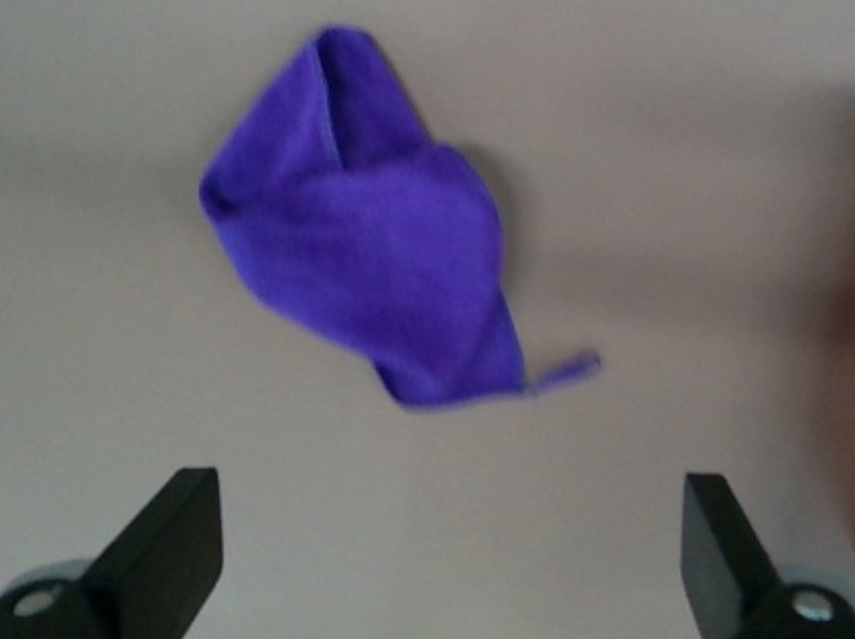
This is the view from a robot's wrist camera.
Input: Are the robot's fingers to the left of the purple cloth @ (356, 222)?
Output: no
Input: Say the robot moves its gripper 15 inches forward in the direction it's pointing. Would the fingertips end up past where they'd be level with the purple cloth @ (356, 222)?
Output: yes
